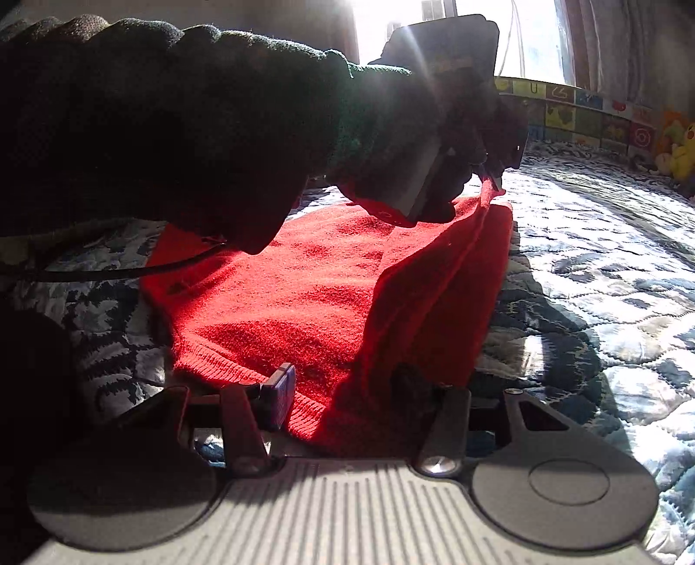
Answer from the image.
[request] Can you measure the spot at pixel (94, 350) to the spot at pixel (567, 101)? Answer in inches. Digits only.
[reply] 76.9
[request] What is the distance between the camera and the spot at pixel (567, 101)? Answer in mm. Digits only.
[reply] 1146
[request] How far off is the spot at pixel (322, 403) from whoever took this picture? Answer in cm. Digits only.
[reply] 14.4
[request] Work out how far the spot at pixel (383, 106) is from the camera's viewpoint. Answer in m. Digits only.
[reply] 0.144
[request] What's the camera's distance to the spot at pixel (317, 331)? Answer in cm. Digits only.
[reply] 18.8
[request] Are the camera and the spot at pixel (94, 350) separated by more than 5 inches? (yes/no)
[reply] Yes.
